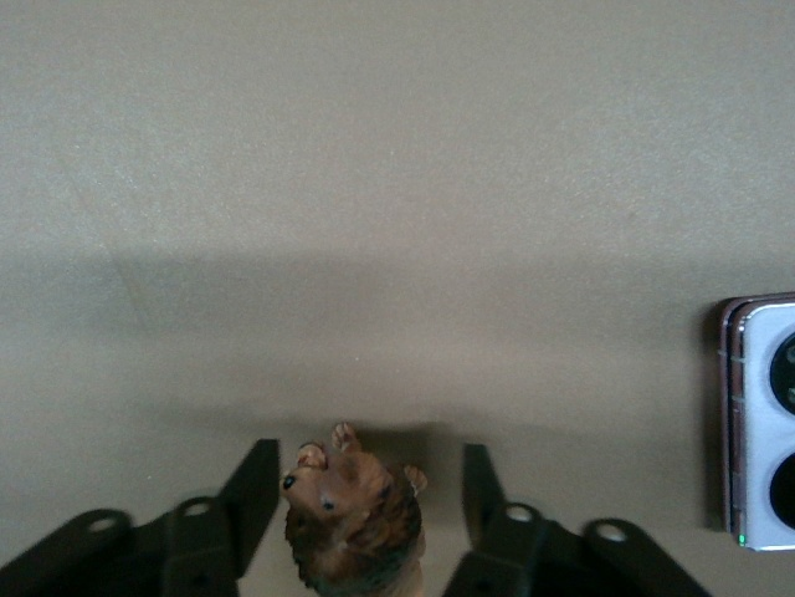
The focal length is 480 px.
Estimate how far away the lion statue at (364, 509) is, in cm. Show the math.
Actual size ≈ 3.4 cm
Endpoints: (288, 509), (420, 509)
Size in pixels = 420 - 288 = 132 px
Depth = focal length × actual size / size in pixels = 480 × 3.4 / 132 = 12.4 cm
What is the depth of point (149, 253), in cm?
17.4
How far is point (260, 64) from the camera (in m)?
0.162
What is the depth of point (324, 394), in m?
0.177
